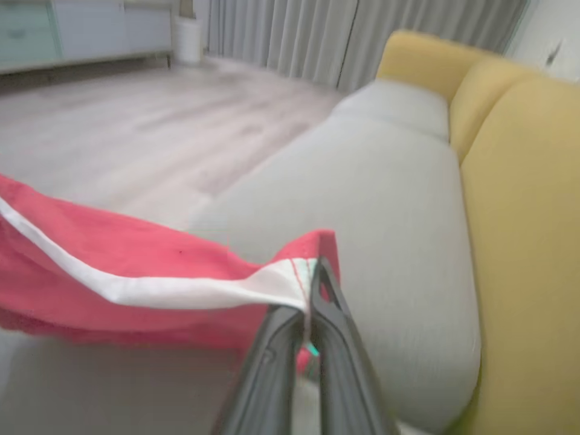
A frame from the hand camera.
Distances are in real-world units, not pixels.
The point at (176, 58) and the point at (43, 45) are 1.39 m apart.
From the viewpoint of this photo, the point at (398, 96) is 1.84 m away.
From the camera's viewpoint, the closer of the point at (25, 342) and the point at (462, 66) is the point at (25, 342).
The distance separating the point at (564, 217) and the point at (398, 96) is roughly 1.60 m.
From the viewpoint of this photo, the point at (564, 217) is 0.44 m away.
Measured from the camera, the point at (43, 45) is 1.83 m away.
